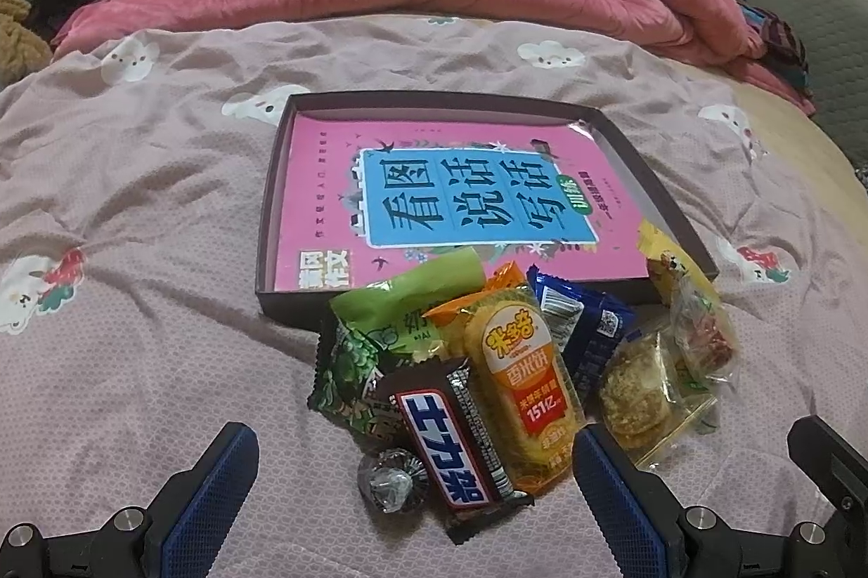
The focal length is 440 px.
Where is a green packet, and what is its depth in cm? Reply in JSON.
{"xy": [375, 331], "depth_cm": 21.2}
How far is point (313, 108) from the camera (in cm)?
34.5
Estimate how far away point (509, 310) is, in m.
0.184
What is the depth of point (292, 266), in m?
0.254
